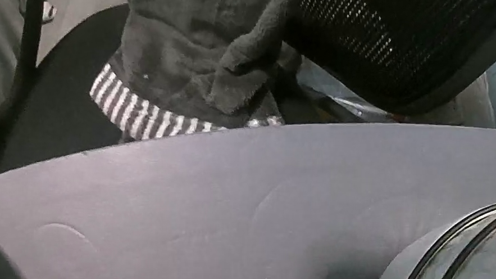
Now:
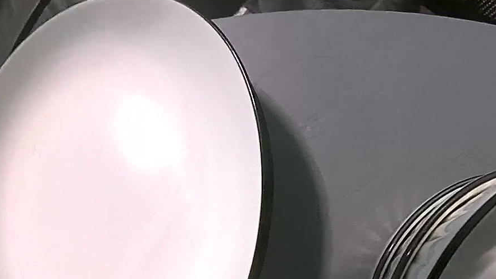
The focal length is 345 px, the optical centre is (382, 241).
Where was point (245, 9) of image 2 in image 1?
[110, 66]
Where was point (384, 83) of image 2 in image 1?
[103, 254]
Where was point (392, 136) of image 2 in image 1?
out of view
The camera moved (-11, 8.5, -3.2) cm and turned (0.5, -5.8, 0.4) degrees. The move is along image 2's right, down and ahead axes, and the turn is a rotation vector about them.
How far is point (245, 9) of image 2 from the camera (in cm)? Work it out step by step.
Same point in image 1: (110, 66)
Lens distortion: too large to triangulate
Estimated depth: about 31.2 cm
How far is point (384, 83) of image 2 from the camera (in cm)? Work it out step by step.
Same point in image 1: (103, 254)
Lens distortion: too large to triangulate
Estimated depth: about 15.7 cm
